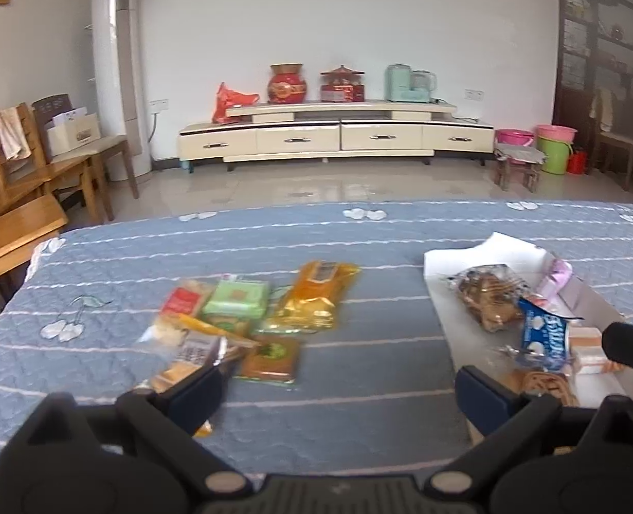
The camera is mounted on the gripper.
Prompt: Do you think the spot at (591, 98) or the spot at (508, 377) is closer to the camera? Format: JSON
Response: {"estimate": "spot at (508, 377)"}

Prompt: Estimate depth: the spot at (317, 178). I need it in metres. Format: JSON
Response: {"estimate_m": 2.4}

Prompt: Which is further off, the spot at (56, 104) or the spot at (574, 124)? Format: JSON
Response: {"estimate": "spot at (574, 124)"}

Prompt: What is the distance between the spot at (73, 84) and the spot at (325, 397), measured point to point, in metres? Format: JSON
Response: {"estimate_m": 2.8}

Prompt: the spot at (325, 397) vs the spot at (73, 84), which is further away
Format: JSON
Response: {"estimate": "spot at (73, 84)"}

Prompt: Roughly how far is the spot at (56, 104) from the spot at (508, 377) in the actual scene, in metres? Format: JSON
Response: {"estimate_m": 2.5}

